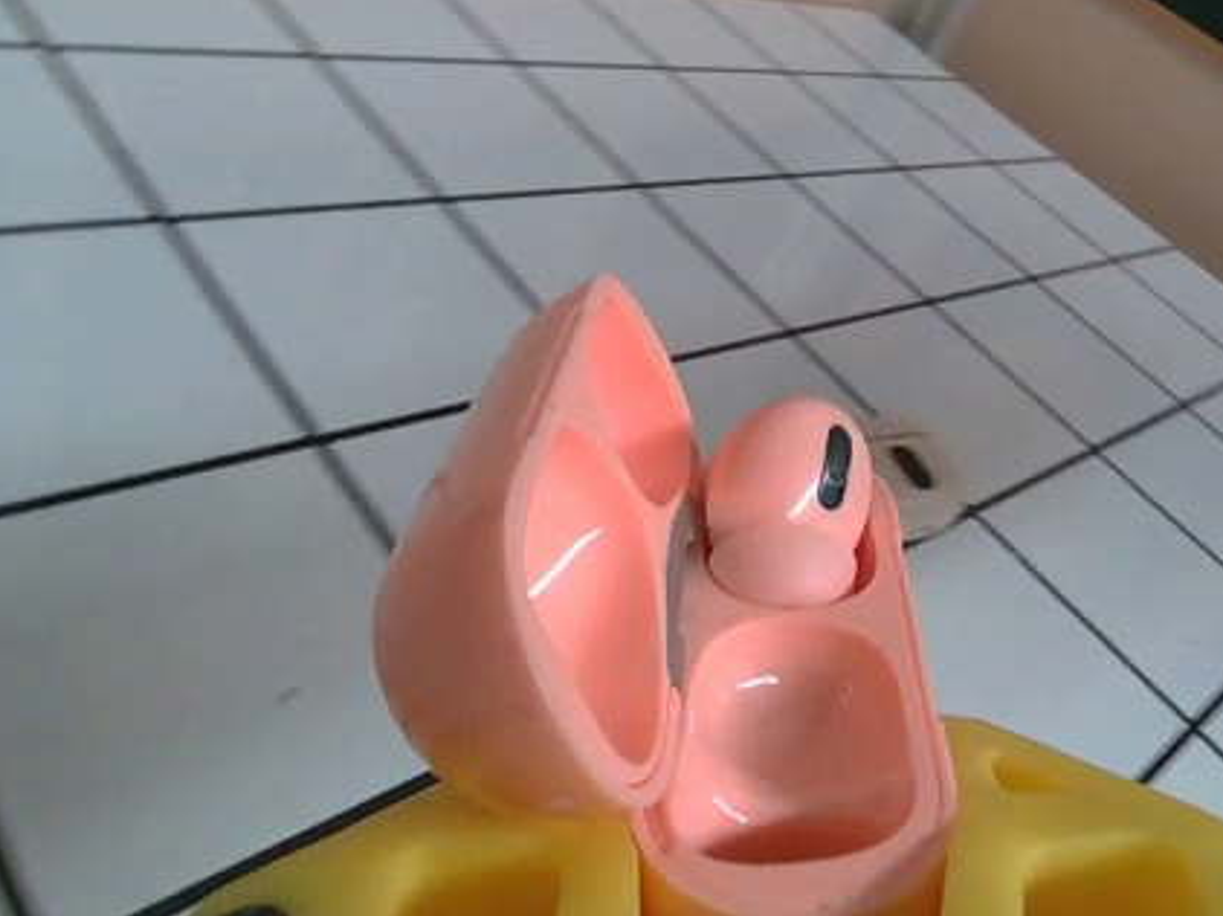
**Question:** Where along the depth axis is the earbud, counting from the camera? I need it in inches. A rough figure will do.
**Answer:** The depth is 4 in.

**Question:** Depth to the glossy peach-pink charging case, please. I need it in inches. A rough figure will do.
**Answer:** About 3 in.

